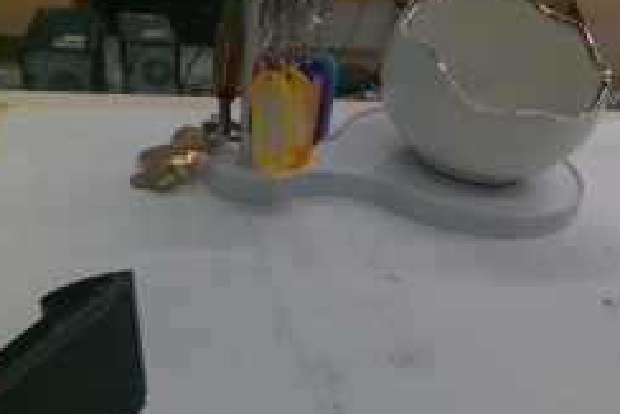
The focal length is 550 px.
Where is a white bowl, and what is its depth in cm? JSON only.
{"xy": [494, 69], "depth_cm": 38.0}
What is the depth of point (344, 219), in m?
0.31
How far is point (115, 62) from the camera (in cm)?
163.0
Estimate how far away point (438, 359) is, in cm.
23.0
